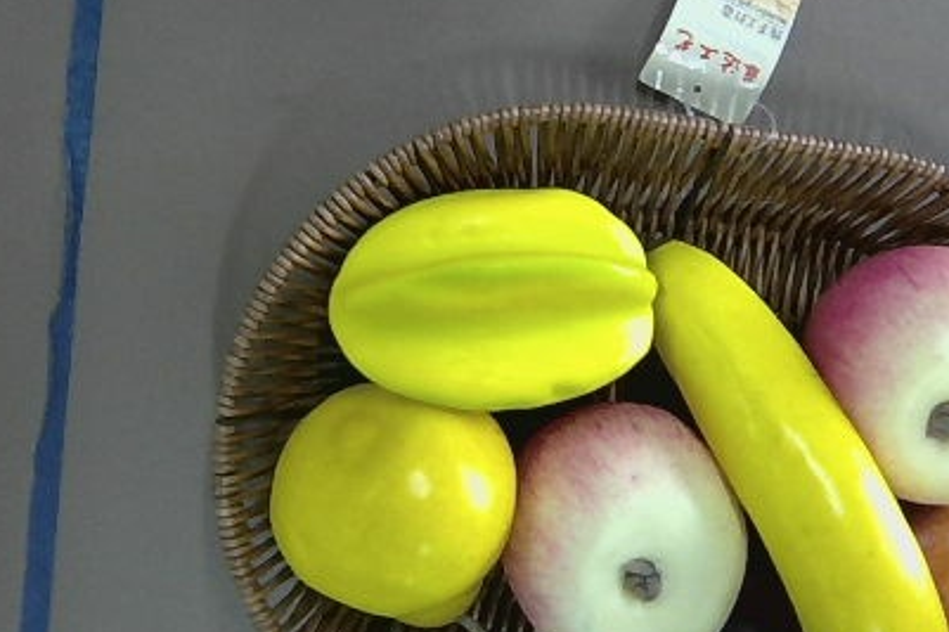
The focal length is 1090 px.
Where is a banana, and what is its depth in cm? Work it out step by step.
Location: (789, 450)
Endpoints: (751, 513), (873, 462)
Apparent span = sqrt((873 - 751)^2 + (513 - 462)^2) = 132 px
True span ≈ 3.9 cm
Depth = focal length * true span / apparent span = 1090 * 3.9 / 132 = 32.2 cm
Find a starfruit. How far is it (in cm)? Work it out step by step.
Location: (479, 297)
Endpoints: (330, 298), (651, 298)
Apparent span = 651 - 330 = 321 px
True span ≈ 10.0 cm
Depth = focal length * true span / apparent span = 1090 * 10.0 / 321 = 34.0 cm
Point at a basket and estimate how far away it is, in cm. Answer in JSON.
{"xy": [789, 209], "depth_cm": 38.7}
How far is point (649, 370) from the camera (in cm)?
38.0
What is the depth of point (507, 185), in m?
0.37
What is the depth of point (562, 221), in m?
0.34
